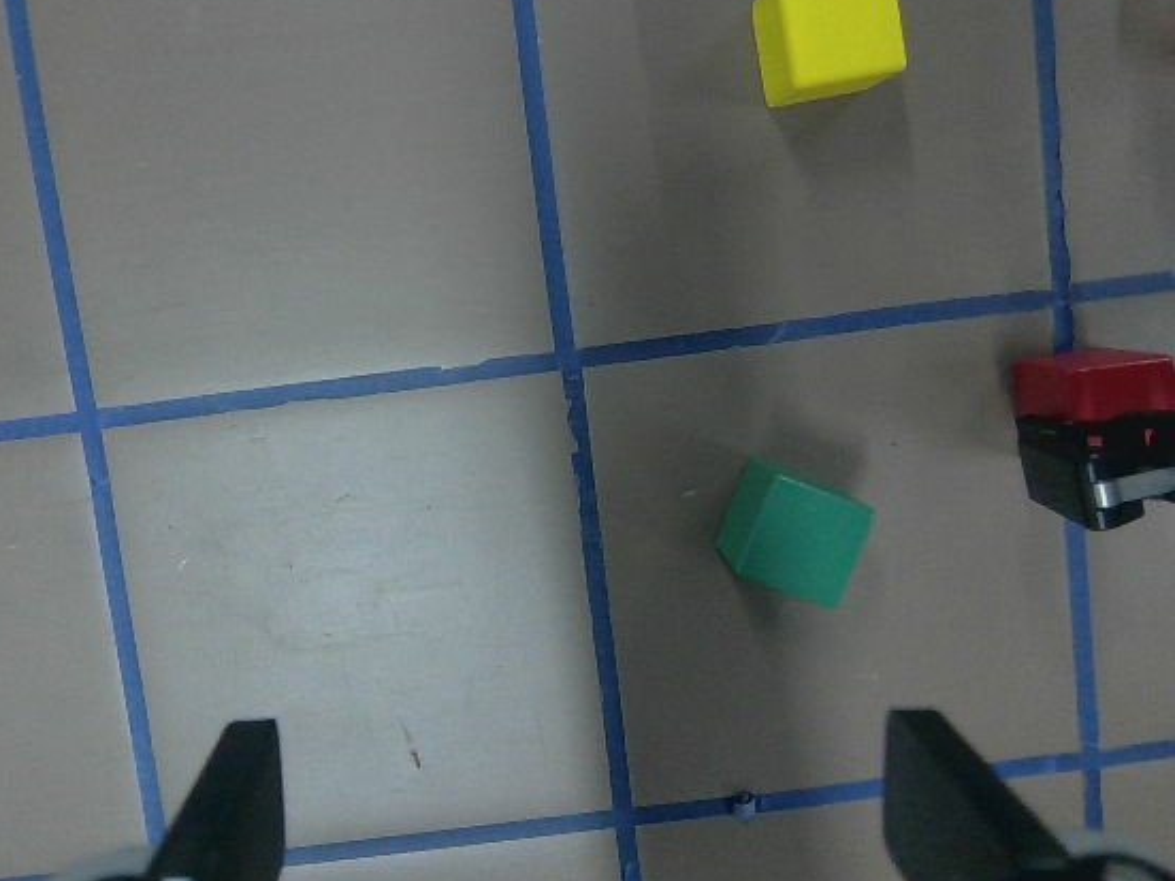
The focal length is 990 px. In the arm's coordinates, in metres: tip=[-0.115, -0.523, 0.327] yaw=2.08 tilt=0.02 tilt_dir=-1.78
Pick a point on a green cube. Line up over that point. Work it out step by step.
Green cube: pixel (794, 536)
Spot straight below the gripper: (532, 433)
Offset right in the picture ≈ 0.118 m
Offset up in the picture ≈ -0.043 m
Picture right, in the arm's axes = (cos(yaw), sin(yaw)) = (cos(2.08), sin(2.08)) = (-0.487, 0.873)
Picture up, in the arm's axes = (-sin(yaw), cos(yaw)) = (-0.873, -0.487)
Move = offset right × picture right + offset up × picture up = 0.118 × (-0.487, 0.873) + (-0.043) × (-0.873, -0.487) = (-0.020, 0.124) m
New position = tip + move = (-0.115, -0.523) + (-0.020, 0.124) = (-0.135, -0.399) m
Distance to move = √((-0.020)² + 0.124²) = 0.126 m
Lined up already (within 0.02 m)? 0.126 ≥ 0.02, so no
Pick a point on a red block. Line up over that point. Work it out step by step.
Red block: pixel (1092, 382)
Spot straight below the gripper: (532, 433)
Offset right in the picture ≈ 0.245 m
Offset up in the picture ≈ 0.028 m
Picture right, in the arm's axes = (cos(yaw), sin(yaw)) = (cos(2.08), sin(2.08)) = (-0.487, 0.873)
Picture up, in the arm's axes = (-sin(yaw), cos(yaw)) = (-0.873, -0.487)
Move = offset right × picture right + offset up × picture up = 0.245 × (-0.487, 0.873) + 0.028 × (-0.873, -0.487) = (-0.144, 0.200) m
New position = tip + move = (-0.115, -0.523) + (-0.144, 0.200) = (-0.259, -0.323) m
Distance to move = √((-0.144)² + 0.200²) = 0.246 m
Lined up already (within 0.02 m)? 0.246 ≥ 0.02, so no
